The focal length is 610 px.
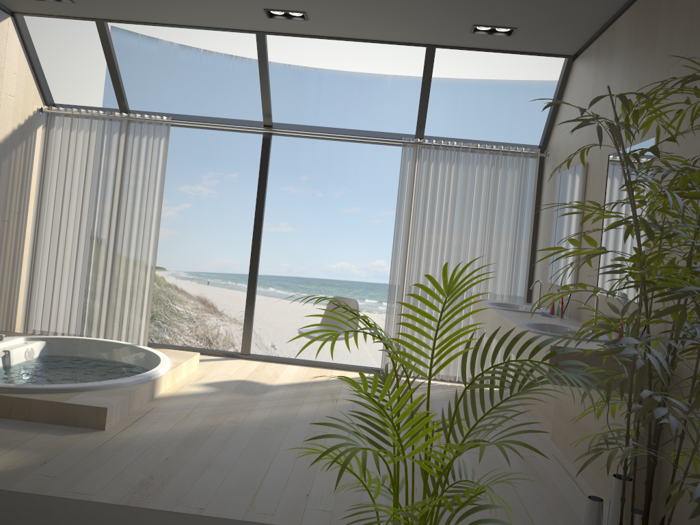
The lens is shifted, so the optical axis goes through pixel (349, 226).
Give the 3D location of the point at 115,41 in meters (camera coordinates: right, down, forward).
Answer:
(-5.45, -4.29, 14.04)

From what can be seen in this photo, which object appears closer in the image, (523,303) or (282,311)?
(523,303)

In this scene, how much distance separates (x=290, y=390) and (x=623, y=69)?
3137 millimetres

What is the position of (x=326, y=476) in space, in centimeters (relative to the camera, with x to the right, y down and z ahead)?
(-12, 122, 297)

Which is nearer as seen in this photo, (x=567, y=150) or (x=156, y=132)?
(x=567, y=150)

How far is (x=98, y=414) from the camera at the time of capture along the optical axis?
3.30m

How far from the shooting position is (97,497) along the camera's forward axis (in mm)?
2503

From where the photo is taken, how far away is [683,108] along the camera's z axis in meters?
2.83

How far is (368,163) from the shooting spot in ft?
51.7

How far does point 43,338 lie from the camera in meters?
4.80

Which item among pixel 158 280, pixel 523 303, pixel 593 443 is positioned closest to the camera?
pixel 593 443

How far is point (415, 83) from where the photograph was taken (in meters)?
15.7

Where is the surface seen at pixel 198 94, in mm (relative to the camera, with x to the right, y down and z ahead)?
(-3778, -3281, 15098)

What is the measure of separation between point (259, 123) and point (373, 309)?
10664 millimetres

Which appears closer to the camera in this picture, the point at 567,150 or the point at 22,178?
the point at 567,150

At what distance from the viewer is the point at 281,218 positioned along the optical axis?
1566cm

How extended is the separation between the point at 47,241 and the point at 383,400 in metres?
4.63

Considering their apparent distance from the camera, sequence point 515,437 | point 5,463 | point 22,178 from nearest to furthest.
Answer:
1. point 5,463
2. point 515,437
3. point 22,178

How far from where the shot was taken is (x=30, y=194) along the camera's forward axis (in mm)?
5479

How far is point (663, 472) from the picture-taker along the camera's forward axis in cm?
269

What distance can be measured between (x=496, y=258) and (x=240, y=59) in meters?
11.9

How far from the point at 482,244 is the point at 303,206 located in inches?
424

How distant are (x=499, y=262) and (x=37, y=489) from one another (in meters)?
3.82
